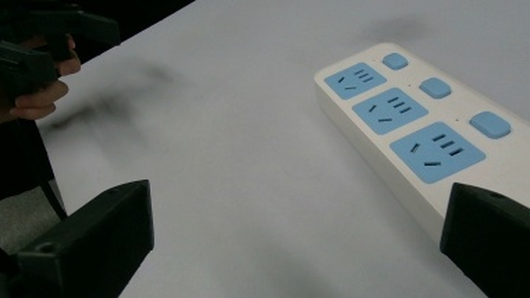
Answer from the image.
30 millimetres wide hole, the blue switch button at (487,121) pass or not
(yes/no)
Yes
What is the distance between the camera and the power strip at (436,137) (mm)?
162
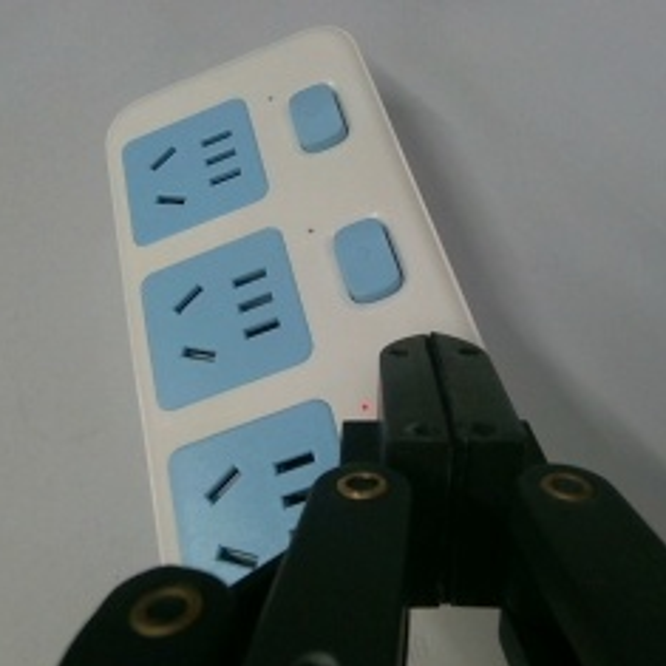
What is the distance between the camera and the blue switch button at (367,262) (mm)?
124
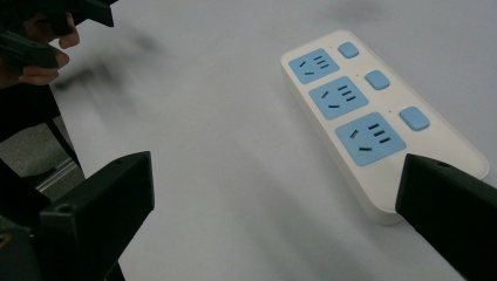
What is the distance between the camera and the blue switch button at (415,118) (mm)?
164
